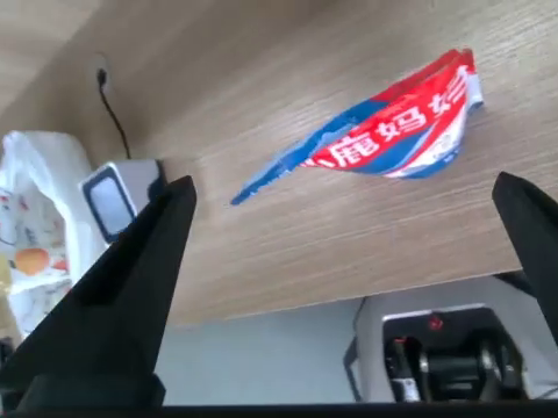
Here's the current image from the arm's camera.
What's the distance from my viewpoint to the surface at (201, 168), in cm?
The distance from the camera to the surface at (201, 168) is 47.5 cm.

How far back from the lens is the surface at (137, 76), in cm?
The estimated depth of the surface at (137, 76) from the camera is 52.9 cm.

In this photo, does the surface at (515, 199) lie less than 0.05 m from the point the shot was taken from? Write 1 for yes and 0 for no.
0

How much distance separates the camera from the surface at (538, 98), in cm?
The z-distance from the camera to the surface at (538, 98) is 27.0 cm.

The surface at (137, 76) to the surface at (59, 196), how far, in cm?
The surface at (137, 76) and the surface at (59, 196) are 19.7 cm apart.

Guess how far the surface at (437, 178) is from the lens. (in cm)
Seen from the camera, the surface at (437, 178) lies at a depth of 31.9 cm.

